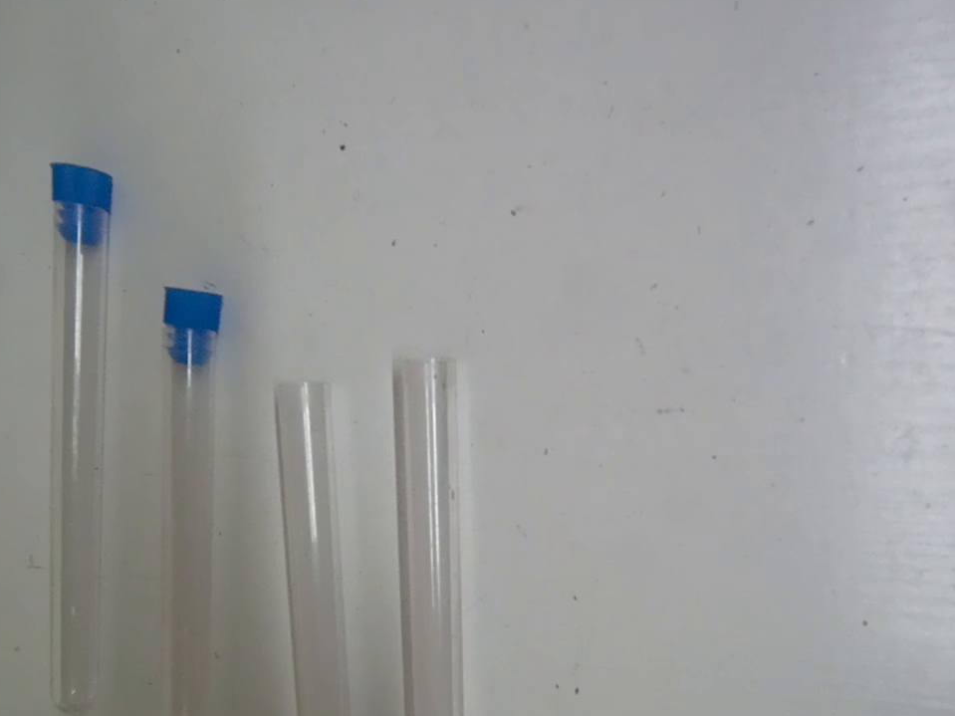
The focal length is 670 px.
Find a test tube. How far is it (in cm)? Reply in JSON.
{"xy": [81, 187], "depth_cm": 20.2}
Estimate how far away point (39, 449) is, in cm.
22.2
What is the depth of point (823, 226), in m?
0.169
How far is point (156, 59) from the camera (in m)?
0.207
